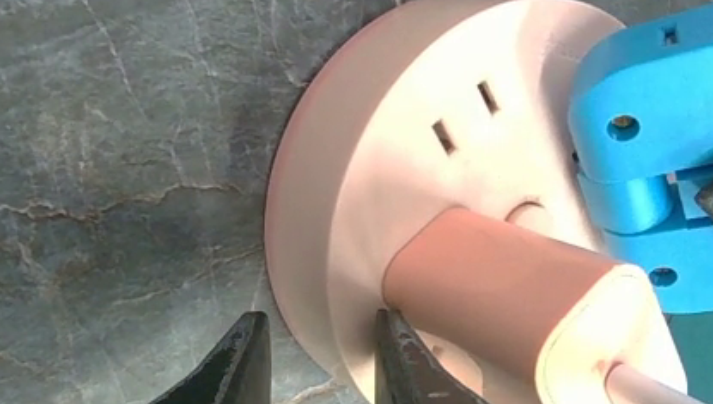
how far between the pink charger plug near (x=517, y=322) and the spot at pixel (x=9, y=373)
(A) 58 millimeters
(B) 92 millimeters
(B) 92 millimeters
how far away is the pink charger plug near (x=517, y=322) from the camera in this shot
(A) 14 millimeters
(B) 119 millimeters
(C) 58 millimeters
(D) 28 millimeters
(B) 119 millimeters
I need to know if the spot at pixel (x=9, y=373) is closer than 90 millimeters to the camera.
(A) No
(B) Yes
(A) No
